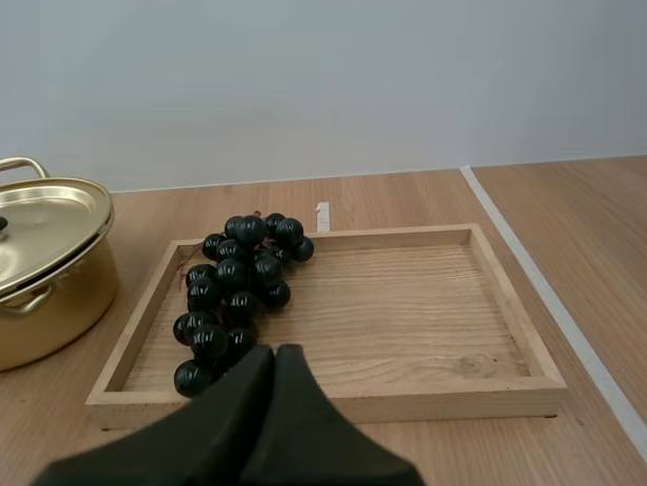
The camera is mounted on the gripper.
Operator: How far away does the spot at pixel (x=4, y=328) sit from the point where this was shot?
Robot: approx. 25.0 cm
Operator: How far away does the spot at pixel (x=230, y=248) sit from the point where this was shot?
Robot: approx. 27.5 cm
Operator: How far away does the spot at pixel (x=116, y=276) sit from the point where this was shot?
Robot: approx. 33.6 cm
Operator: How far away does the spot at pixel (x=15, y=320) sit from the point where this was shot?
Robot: approx. 25.1 cm
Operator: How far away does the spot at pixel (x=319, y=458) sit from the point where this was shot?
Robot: approx. 5.5 cm
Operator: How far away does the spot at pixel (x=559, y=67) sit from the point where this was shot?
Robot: approx. 41.3 cm
